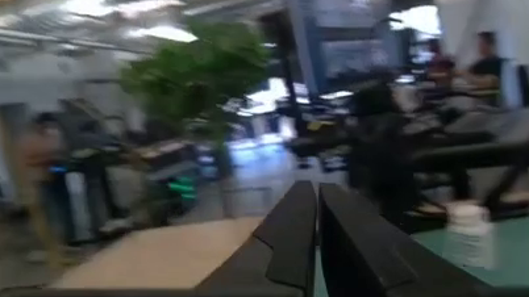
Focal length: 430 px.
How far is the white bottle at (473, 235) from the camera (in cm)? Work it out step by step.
Real size ≈ 5.9 cm
Edges: (448, 233), (494, 237)
Size in pixels = sqrt((494 - 448)^2 + (237 - 233)^2) = 46 px
Distance = focal length * real size / size in pixels = 430 * 5.9 / 46 = 55.2 cm
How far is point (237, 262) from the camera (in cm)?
6.5
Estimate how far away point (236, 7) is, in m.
4.64
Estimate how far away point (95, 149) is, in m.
3.94
